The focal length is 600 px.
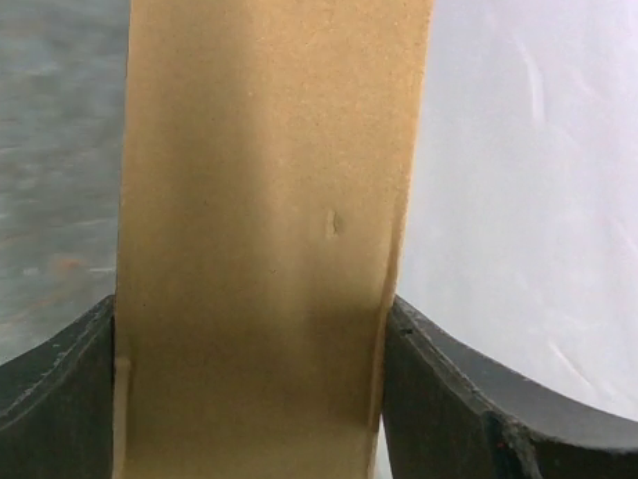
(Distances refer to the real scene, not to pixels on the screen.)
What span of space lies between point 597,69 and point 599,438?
412mm

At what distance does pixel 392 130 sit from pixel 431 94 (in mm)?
413

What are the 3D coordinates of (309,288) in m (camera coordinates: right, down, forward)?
(-0.002, 0.010, 0.122)

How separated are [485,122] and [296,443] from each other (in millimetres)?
402

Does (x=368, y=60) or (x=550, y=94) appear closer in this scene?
(x=368, y=60)

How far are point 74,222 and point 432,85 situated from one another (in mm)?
312

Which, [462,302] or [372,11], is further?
[462,302]

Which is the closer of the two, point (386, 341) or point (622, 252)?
point (386, 341)

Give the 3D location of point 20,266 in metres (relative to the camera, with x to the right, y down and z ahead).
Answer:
(-0.178, 0.016, 0.339)

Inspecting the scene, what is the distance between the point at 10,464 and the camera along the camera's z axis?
0.236 ft

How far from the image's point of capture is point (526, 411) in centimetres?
7.9

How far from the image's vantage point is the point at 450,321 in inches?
20.48

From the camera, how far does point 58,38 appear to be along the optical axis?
0.370 metres

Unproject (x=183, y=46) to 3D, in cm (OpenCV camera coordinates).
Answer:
(-2.6, -3.7, 11.2)

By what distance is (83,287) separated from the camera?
14.38 inches

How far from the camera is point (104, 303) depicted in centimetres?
12.8

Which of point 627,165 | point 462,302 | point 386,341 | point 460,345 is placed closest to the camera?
point 460,345

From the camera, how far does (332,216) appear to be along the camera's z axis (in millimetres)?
120

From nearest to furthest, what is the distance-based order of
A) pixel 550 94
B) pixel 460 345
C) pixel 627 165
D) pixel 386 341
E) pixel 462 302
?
1. pixel 460 345
2. pixel 386 341
3. pixel 627 165
4. pixel 550 94
5. pixel 462 302

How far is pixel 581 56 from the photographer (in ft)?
1.404

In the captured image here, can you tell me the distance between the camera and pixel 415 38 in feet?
0.387

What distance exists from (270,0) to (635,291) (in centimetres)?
38.3

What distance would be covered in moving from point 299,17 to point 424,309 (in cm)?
44.6
